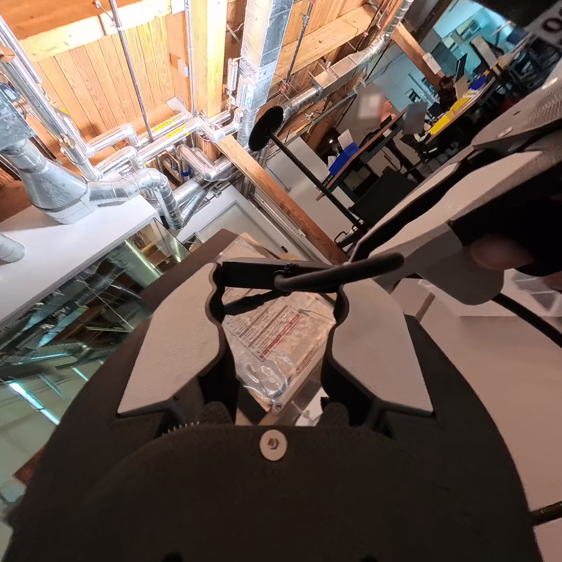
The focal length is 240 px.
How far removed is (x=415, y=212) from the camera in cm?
14.7

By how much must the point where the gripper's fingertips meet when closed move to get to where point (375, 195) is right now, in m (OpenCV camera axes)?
(0.436, -0.384, 0.938)

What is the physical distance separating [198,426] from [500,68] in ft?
14.061

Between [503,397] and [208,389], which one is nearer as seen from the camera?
[208,389]

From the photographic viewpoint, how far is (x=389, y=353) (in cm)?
7.5

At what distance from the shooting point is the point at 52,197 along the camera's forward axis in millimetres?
2058

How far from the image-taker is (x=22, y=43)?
1.496 m

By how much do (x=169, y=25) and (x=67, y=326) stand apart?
4.547 metres

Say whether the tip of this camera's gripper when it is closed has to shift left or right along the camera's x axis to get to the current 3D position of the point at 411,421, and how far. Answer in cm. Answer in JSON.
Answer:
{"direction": "right", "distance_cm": 3.2}

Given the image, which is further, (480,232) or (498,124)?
(498,124)

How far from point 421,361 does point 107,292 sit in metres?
5.898

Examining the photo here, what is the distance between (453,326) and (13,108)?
246.7cm

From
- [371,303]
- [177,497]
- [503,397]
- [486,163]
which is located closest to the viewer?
[177,497]

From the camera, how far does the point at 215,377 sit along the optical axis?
0.229 ft

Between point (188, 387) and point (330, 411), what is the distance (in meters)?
0.039

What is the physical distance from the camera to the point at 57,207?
2149 mm

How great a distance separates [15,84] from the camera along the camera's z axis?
136.7 centimetres

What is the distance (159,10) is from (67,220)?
6.527 ft

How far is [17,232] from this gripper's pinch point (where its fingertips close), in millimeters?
3353

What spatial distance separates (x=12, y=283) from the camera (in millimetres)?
2194

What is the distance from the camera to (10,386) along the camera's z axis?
385.6 centimetres

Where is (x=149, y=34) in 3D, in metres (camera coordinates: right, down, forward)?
(-1.264, -2.375, 2.271)

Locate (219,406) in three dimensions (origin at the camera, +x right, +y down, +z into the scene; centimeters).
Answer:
(-1.6, 3.2, 6.0)

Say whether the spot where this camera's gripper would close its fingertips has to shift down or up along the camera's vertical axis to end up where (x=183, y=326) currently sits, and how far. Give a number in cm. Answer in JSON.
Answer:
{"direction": "down", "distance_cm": 2.5}

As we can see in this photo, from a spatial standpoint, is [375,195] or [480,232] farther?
[375,195]

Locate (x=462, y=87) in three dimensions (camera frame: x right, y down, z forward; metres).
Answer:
(2.598, -2.778, 3.378)

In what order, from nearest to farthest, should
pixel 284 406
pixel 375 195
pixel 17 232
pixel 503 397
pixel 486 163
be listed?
pixel 486 163 → pixel 503 397 → pixel 284 406 → pixel 375 195 → pixel 17 232
